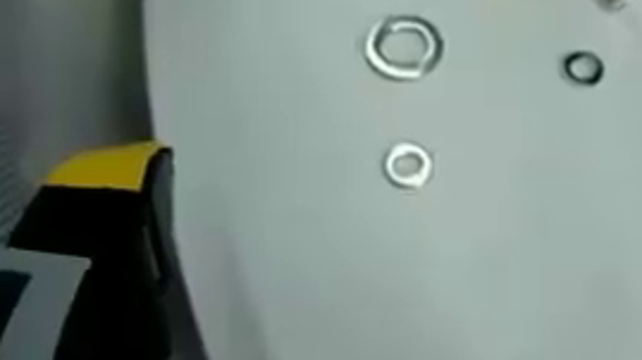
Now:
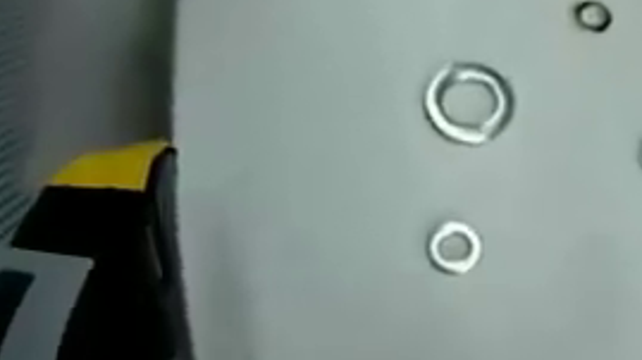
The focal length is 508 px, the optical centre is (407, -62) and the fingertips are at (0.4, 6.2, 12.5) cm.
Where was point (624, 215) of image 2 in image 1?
[555, 121]
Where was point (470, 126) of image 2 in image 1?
[407, 65]
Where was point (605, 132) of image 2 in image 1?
[527, 55]
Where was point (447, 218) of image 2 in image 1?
[397, 142]
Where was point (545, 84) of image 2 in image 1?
[469, 25]
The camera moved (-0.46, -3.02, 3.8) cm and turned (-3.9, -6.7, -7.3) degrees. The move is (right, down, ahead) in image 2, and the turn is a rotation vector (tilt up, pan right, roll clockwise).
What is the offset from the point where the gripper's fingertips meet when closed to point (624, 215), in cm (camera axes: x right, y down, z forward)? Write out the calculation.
In image 1: (555, 121)
Lens distortion: too large to triangulate
Depth: about 15.2 cm
Right of the camera: about 7.8 cm
Down from the camera: about 10.1 cm
Offset = (right, down, depth) - fingertips = (7.8, 10.1, 15.2) - (0.4, 6.2, 12.5) = (7.4, 3.9, 2.7) cm
Would closing now pinch that exact spot? no
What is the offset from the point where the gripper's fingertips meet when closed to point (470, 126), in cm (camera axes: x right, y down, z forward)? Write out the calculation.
In image 1: (407, 65)
Lens distortion: too large to triangulate
Depth: about 18.5 cm
Right of the camera: about 2.4 cm
Down from the camera: about 7.3 cm
Offset = (right, down, depth) - fingertips = (2.4, 7.3, 18.5) - (0.4, 6.2, 12.5) = (2.0, 1.1, 6.0) cm
Would closing now pinch that exact spot? no
